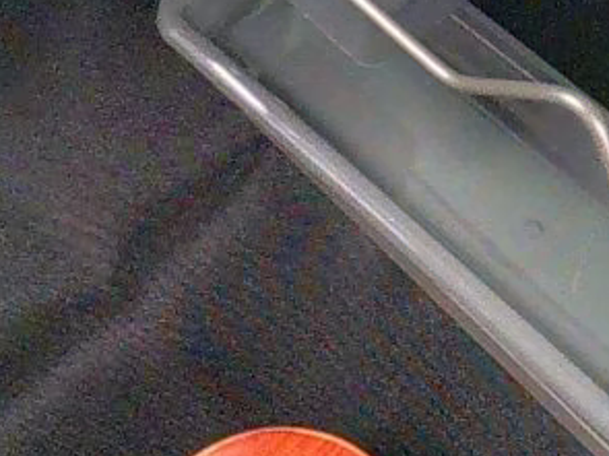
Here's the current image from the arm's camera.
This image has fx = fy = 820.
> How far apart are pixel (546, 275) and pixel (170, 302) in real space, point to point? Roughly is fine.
10 cm
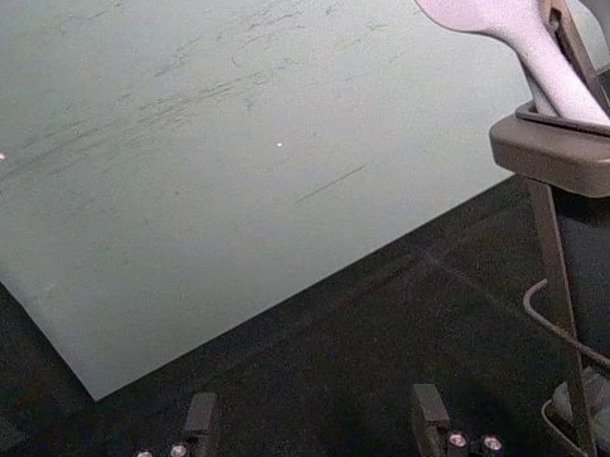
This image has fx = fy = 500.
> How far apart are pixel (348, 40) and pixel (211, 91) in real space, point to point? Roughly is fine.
20 cm
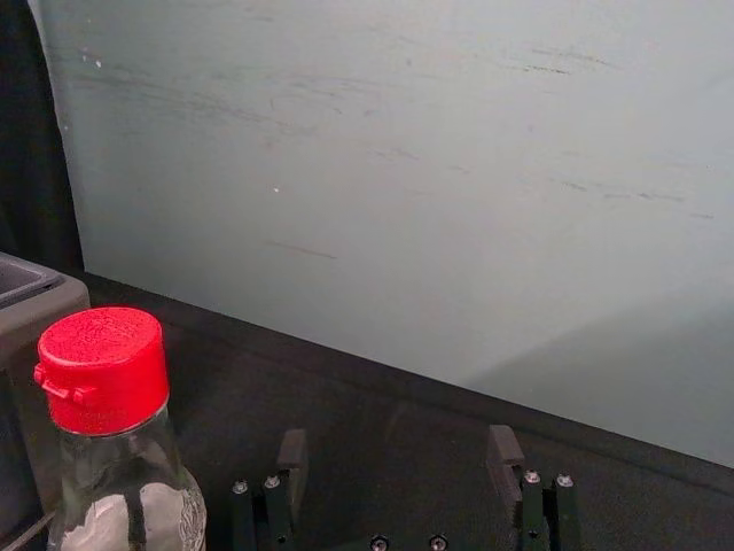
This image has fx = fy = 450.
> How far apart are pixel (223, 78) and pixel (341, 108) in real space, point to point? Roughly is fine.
19 cm
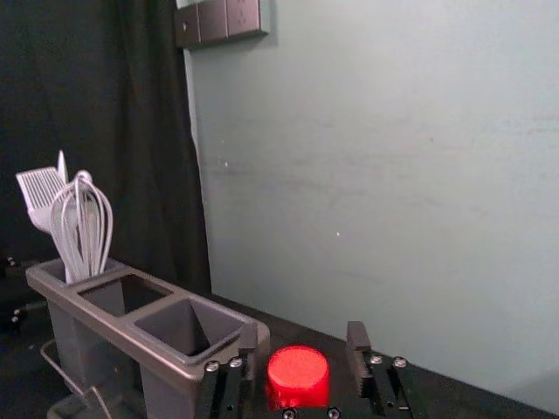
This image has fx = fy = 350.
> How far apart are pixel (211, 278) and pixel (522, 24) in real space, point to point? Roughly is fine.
90 cm
